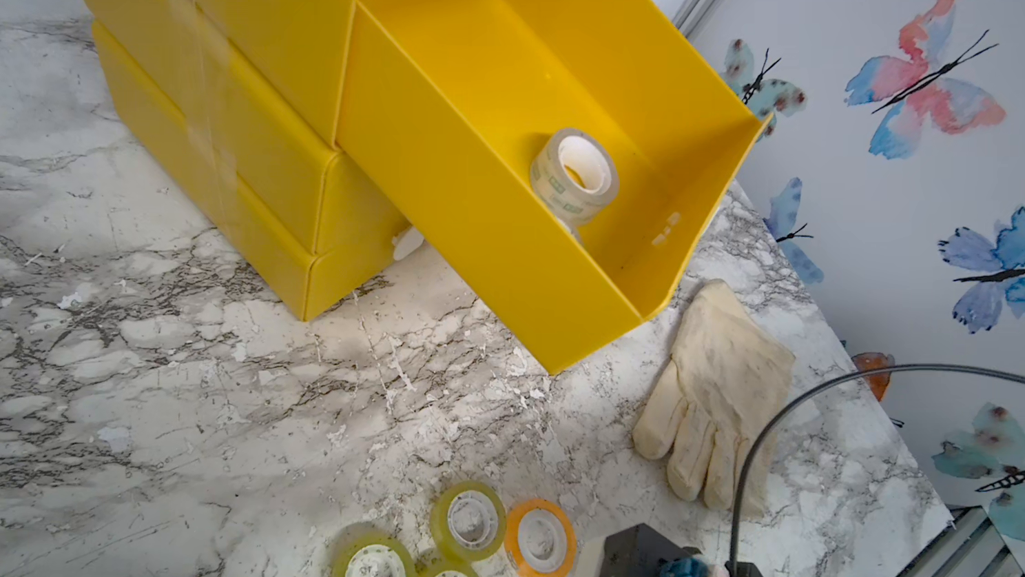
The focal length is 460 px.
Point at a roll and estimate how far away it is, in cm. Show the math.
Location: (467, 520)
Opposite edges: (430, 521), (505, 521)
Apparent size = 505 − 430 = 75 px
Actual size ≈ 5.1 cm
Depth = focal length × actual size ÷ apparent size = 460 × 5.1 ÷ 75 = 31.3 cm
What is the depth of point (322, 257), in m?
0.271
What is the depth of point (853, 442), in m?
0.510
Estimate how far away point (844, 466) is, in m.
0.487
